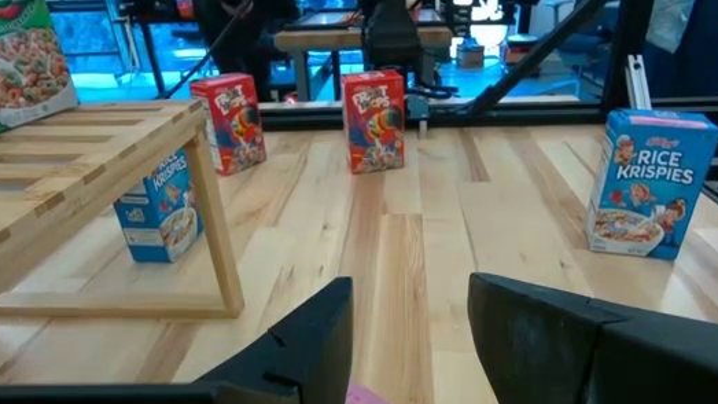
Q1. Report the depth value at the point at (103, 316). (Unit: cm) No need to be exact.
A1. I'd say 37 centimeters.

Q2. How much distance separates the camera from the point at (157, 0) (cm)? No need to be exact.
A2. Estimated at 387 centimeters.

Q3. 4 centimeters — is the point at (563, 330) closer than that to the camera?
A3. no

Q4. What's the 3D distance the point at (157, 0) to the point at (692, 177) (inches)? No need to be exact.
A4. 172 inches or so.

